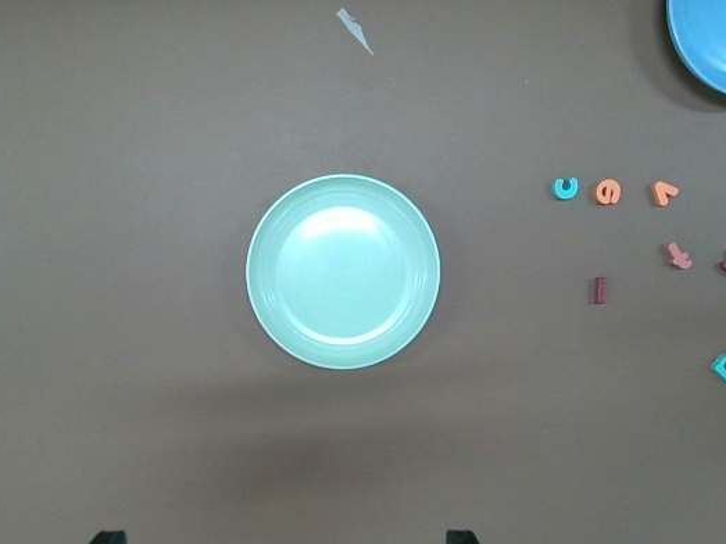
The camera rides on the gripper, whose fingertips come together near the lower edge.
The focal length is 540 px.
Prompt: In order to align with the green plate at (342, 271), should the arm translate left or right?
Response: I'm going with right.

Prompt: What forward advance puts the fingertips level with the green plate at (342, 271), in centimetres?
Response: 41 cm more.

